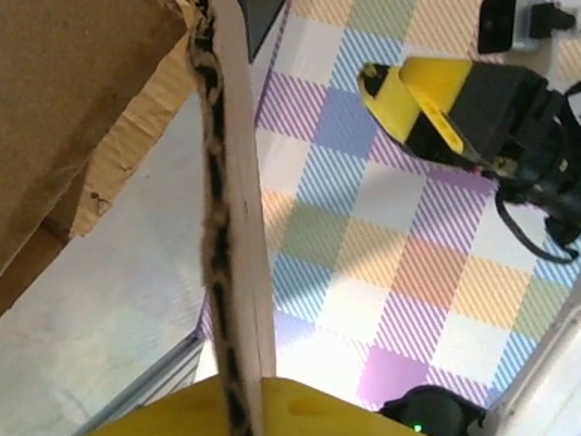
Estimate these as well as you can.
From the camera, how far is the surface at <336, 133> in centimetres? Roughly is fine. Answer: 87
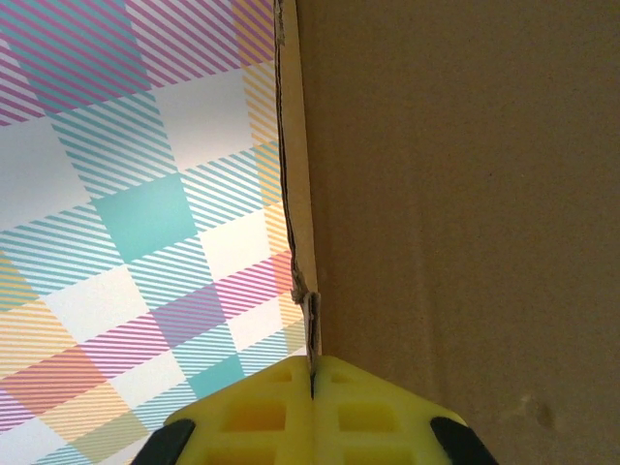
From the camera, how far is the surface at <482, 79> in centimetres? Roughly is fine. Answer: 13
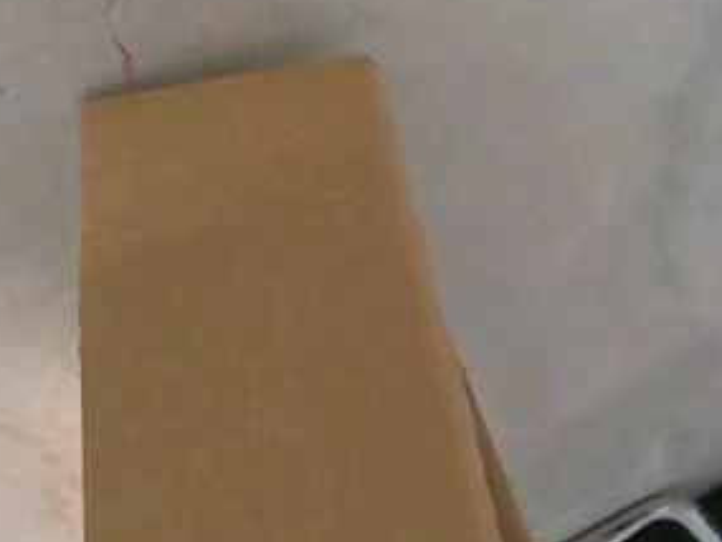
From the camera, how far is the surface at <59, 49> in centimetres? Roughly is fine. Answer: 16
